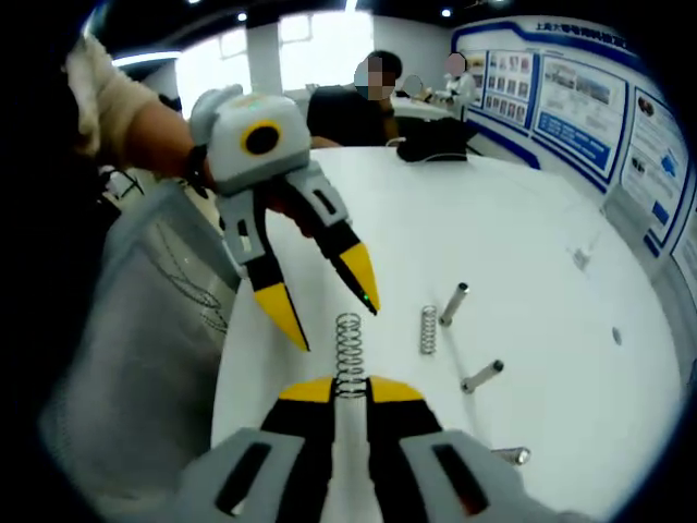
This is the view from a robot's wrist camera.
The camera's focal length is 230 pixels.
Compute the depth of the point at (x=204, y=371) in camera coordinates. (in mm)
Somewhere near 247 mm.
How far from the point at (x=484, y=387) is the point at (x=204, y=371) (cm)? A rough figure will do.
It comes to 34 cm.
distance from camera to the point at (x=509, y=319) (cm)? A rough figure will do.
Approximately 22 cm.
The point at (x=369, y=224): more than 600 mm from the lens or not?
No
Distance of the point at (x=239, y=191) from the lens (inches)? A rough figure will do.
The depth is 6 in.
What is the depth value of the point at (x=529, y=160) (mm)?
1909 mm.
